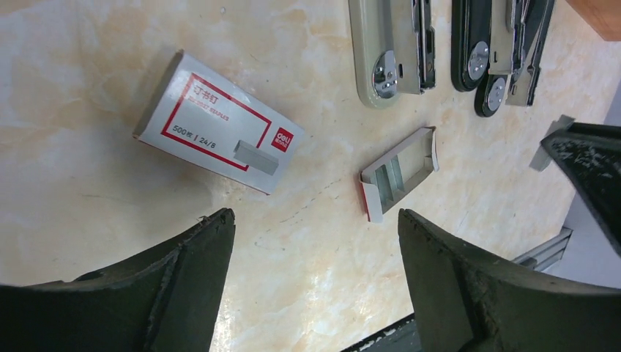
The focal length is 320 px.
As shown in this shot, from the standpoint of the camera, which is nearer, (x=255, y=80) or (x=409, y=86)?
(x=255, y=80)

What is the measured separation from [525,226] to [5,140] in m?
0.577

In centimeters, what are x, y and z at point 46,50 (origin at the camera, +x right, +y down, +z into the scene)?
(-9.0, -4.2, 10.5)

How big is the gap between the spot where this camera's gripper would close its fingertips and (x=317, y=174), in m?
0.049

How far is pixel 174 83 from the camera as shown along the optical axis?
11.8cm

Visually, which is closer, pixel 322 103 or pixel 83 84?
pixel 83 84

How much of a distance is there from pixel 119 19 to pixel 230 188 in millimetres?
84

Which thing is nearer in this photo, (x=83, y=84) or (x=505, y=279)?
(x=505, y=279)

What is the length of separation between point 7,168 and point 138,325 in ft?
0.282

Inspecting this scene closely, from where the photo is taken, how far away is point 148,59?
4.82 inches

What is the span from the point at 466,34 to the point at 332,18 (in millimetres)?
117

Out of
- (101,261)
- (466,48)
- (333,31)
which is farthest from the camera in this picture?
(466,48)

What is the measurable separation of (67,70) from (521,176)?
0.458 metres

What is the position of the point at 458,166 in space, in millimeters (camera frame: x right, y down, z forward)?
(135, -9, 297)

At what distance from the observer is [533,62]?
0.816ft

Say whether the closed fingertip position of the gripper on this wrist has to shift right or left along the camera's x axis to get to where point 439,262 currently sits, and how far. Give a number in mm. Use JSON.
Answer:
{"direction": "right", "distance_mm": 40}

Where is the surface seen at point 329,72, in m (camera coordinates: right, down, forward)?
(0.008, -0.057, 0.176)

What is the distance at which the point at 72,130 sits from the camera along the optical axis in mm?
115

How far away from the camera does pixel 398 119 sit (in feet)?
0.732

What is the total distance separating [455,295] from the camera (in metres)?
0.090

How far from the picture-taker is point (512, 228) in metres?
0.448

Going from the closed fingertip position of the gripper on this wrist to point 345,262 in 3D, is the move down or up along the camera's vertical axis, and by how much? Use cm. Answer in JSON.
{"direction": "down", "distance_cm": 4.6}

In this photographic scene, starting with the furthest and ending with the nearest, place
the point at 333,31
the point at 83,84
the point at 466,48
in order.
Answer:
the point at 466,48, the point at 333,31, the point at 83,84

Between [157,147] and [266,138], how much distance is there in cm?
4.8

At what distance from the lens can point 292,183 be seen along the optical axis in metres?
0.185

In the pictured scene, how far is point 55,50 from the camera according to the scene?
0.106m

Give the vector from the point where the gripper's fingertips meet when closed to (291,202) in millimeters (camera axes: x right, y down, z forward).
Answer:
(-15, -4, 39)
